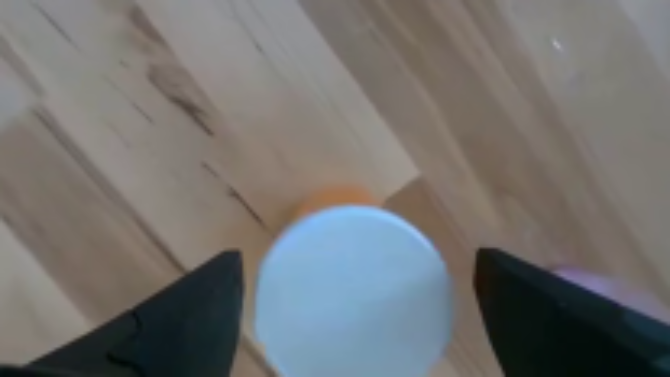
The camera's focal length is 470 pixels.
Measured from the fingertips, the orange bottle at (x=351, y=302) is 2 centimeters away.
